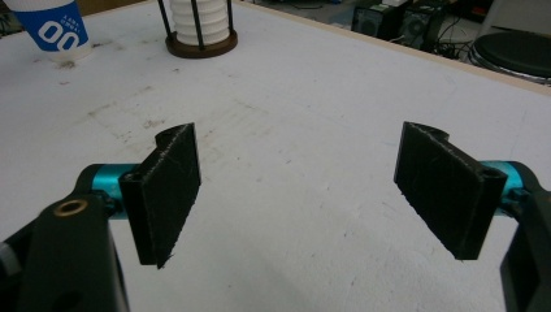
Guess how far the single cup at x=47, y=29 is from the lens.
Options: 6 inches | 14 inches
14 inches

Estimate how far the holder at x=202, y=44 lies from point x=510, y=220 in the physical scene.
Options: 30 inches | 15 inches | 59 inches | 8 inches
15 inches

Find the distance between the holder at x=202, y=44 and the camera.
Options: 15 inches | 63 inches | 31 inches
15 inches

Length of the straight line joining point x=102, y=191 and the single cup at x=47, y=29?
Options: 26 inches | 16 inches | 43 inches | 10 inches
16 inches

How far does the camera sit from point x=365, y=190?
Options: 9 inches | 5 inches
9 inches

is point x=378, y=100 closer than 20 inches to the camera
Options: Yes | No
Yes

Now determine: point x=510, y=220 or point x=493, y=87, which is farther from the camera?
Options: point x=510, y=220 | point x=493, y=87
point x=493, y=87

